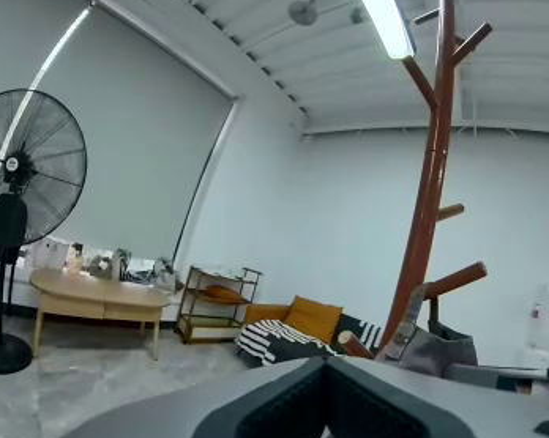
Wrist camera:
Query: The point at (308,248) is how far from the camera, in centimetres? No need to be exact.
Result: 259 centimetres
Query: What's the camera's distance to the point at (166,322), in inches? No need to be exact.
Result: 87 inches
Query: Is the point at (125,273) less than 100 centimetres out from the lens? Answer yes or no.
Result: no
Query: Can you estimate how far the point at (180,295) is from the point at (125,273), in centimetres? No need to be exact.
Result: 57 centimetres
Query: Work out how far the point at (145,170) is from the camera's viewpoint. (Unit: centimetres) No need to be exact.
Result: 214 centimetres
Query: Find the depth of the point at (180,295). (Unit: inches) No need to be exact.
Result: 89 inches
